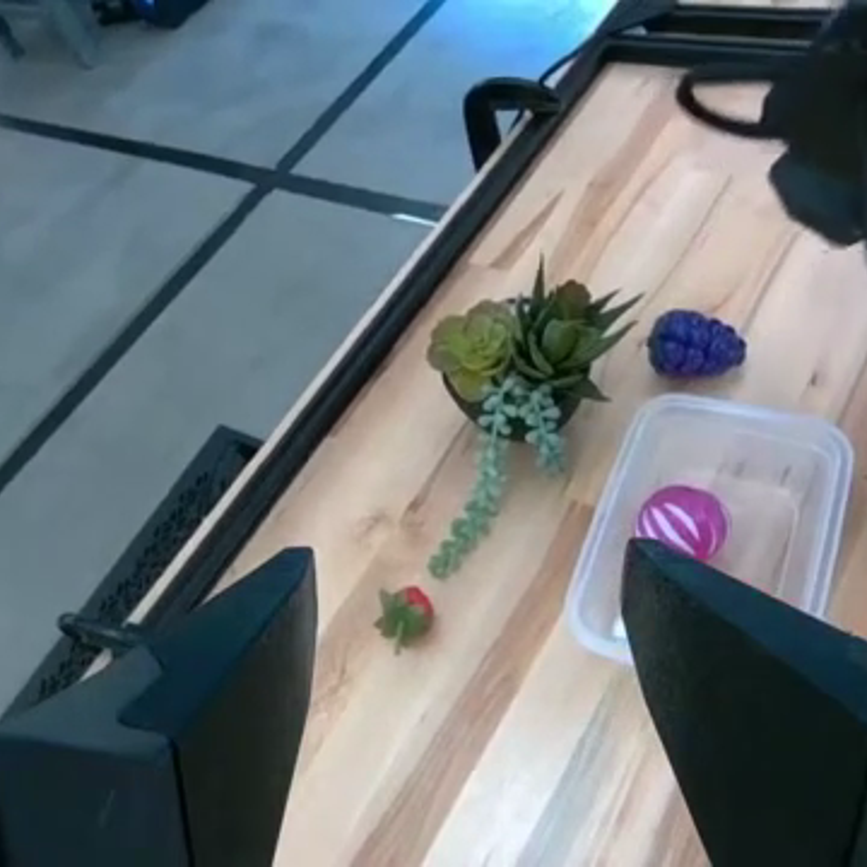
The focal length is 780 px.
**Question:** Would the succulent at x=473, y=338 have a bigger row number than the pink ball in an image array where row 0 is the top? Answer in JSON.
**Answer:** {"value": "no"}

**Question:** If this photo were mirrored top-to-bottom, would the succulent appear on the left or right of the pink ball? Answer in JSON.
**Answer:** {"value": "left"}

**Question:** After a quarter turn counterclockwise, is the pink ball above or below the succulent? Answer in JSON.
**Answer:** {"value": "above"}

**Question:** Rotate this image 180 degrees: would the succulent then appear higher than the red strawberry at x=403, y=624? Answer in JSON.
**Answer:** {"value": "no"}

